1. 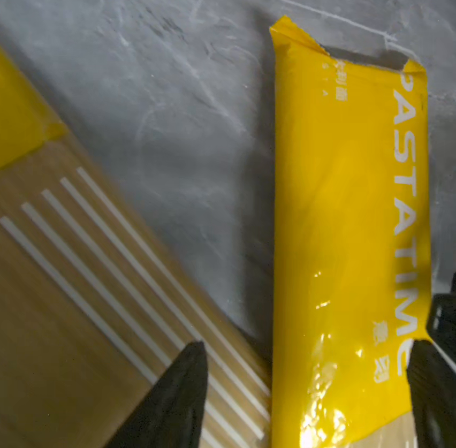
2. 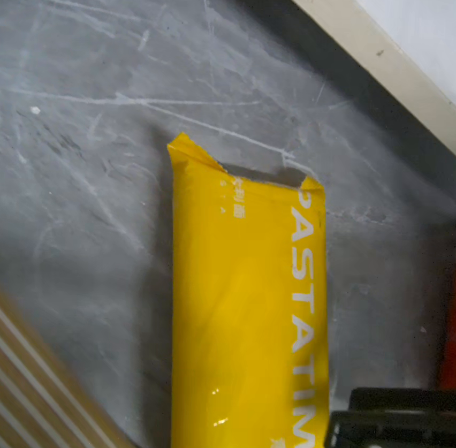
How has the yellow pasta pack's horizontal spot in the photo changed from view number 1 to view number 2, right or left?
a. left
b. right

a.

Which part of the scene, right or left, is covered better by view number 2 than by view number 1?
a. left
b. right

b.

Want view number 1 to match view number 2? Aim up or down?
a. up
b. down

a.

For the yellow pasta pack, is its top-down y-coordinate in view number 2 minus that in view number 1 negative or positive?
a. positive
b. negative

a.

